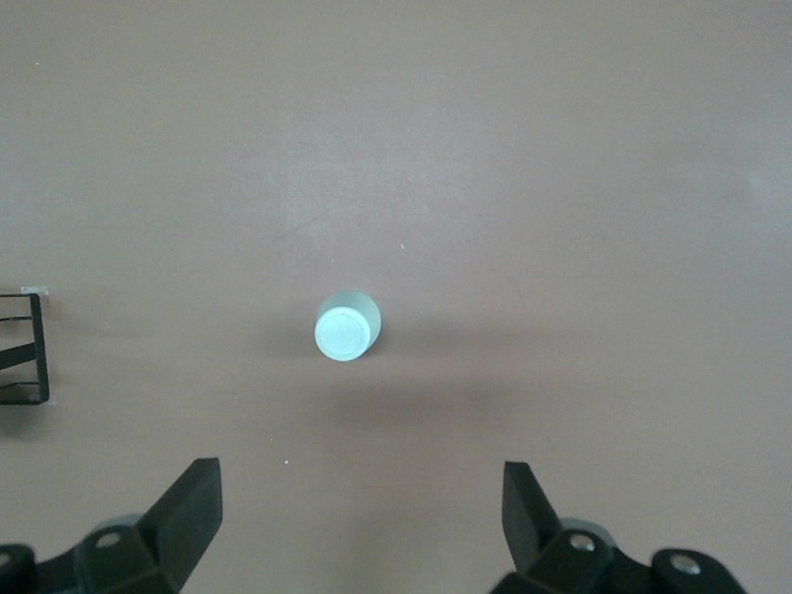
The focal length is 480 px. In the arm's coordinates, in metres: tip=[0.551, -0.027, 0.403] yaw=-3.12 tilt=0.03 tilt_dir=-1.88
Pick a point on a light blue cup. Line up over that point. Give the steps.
Light blue cup: pixel (350, 321)
Where the gripper would land: (383, 320)
Gap right in the picture ≈ -0.031 m
Gap up in the picture ≈ 0.011 m
Picture right, in the arm's axes = (cos(yaw), sin(yaw)) = (cos(-3.12), sin(-3.12)) = (-1.000, -0.022)
Picture up, in the arm's axes = (-sin(yaw), cos(yaw)) = (0.022, -1.000)
Move = gap right * picture right + gap up * picture up = -0.031 * (-1.000, -0.022) + 0.011 * (0.022, -1.000) = (0.031, -0.010) m
Goal = tip + move = (0.551, -0.027) + (0.031, -0.010) = (0.582, -0.037) m
Distance to move = sqrt(0.031^2 + (-0.010)^2) = 0.033 m
Lined up already (within 0.02 m)? 0.033 >= 0.02, so no
